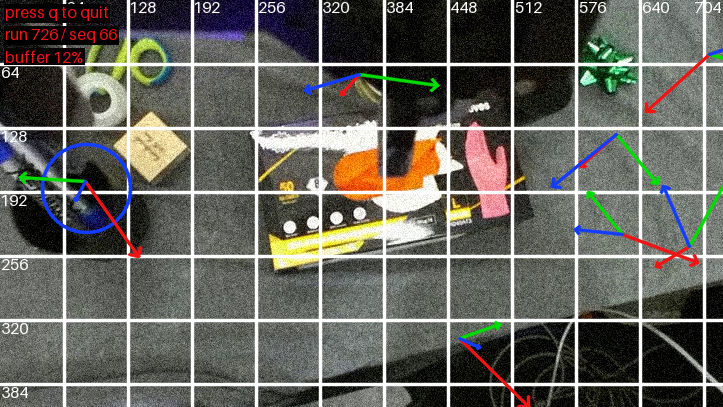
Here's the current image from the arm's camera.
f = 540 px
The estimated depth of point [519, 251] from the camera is 545 mm.
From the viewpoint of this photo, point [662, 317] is 1187 mm away.
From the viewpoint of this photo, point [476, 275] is 535 mm away.
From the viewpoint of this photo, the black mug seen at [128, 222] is 455 mm away.
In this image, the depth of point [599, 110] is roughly 580 mm.
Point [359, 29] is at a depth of 86 mm.
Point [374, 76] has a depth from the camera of 100 mm.
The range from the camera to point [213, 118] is 542 mm.
